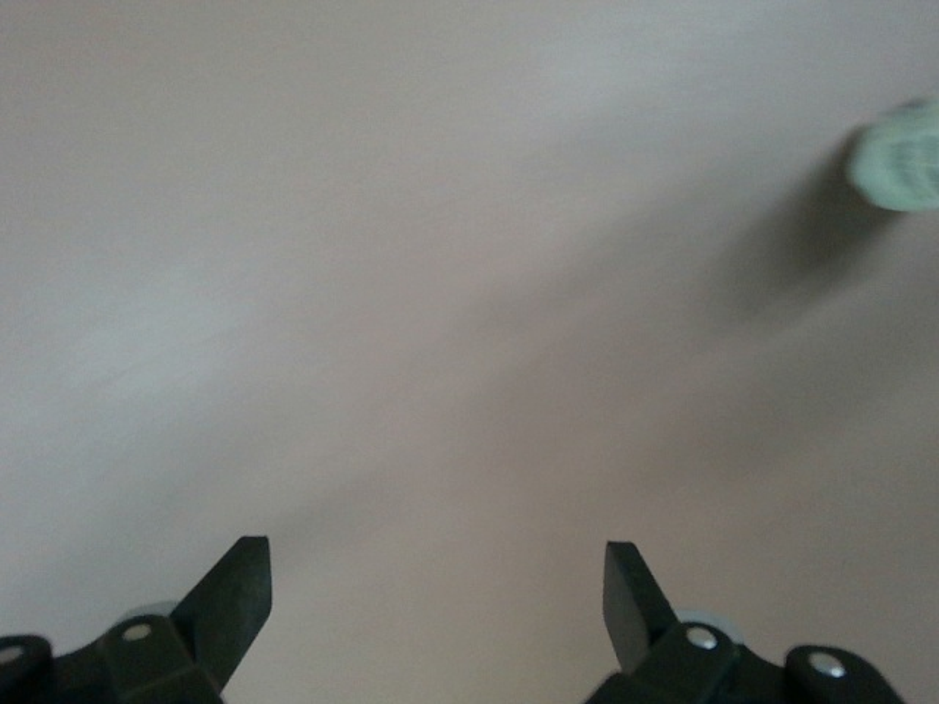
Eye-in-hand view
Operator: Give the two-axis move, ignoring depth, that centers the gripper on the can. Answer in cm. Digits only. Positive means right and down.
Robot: 30.8, -18.4
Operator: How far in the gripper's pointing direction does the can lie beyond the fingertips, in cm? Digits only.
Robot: 24.9
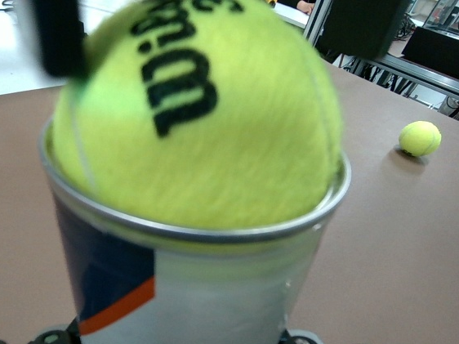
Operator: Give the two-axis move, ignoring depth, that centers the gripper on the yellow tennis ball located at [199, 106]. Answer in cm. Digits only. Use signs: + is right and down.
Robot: 1.0, -8.9
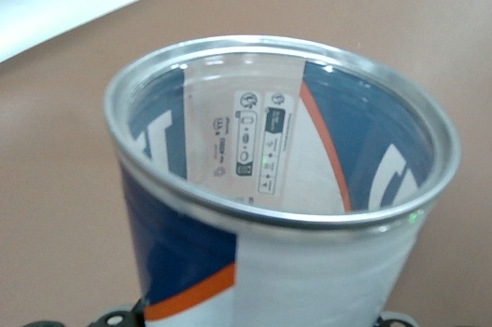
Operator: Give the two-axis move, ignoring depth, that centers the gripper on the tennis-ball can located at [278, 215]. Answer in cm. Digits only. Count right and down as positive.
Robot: 1.0, -5.9
